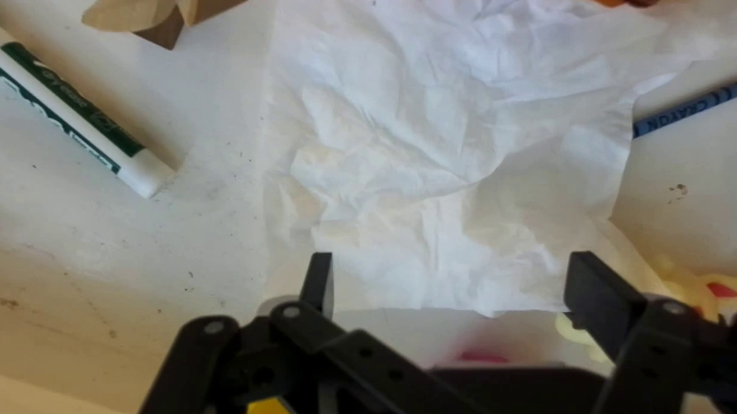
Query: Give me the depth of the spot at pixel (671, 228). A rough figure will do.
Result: about 25 cm
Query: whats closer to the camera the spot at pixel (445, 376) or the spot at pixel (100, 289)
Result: the spot at pixel (445, 376)
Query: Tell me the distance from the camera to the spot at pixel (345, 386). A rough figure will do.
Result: about 9 cm
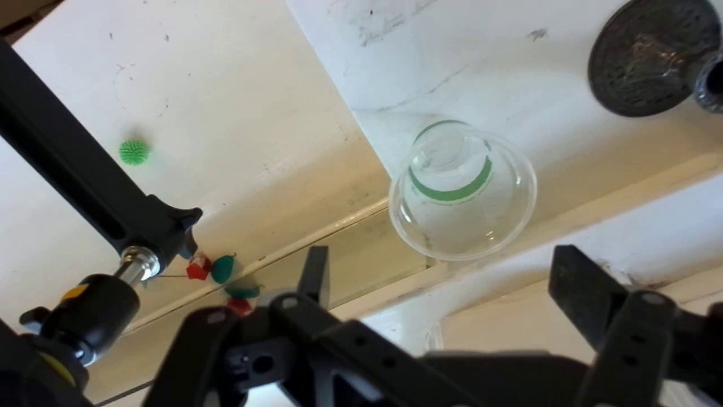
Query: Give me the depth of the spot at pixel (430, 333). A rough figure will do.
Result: about 38 cm
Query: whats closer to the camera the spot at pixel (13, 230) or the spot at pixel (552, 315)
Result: the spot at pixel (552, 315)
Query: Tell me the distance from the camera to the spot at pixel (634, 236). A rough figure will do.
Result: about 33 cm
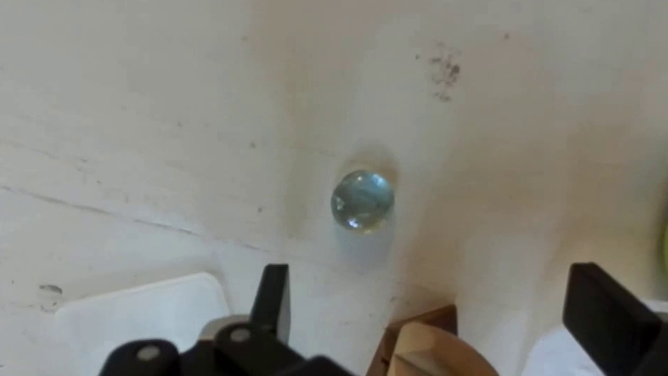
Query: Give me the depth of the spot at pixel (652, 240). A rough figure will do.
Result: about 18 cm
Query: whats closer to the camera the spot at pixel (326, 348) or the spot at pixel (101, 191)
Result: the spot at pixel (101, 191)
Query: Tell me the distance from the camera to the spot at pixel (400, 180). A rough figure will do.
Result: about 16 cm
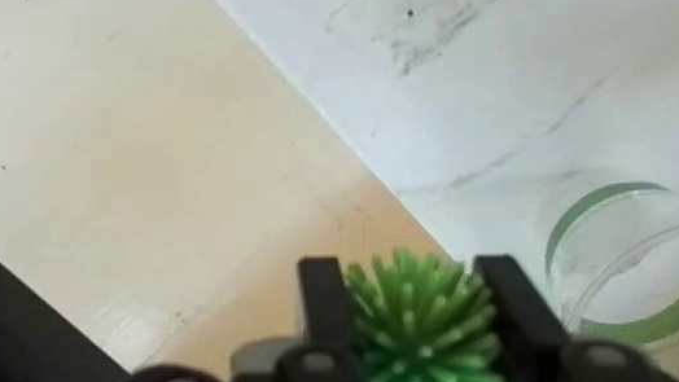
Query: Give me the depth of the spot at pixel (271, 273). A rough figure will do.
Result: about 66 cm
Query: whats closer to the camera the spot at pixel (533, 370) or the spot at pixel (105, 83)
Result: the spot at pixel (533, 370)
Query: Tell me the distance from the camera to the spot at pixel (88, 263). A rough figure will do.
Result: about 65 cm
